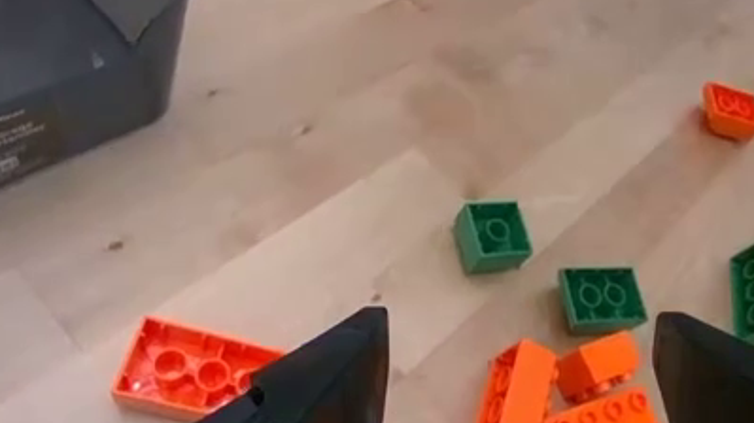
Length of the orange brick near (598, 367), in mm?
I'd say 43 millimetres.

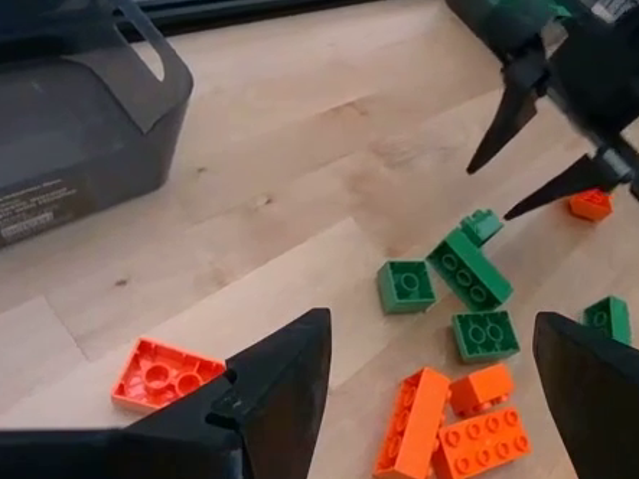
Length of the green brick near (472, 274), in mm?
I'd say 63 millimetres.

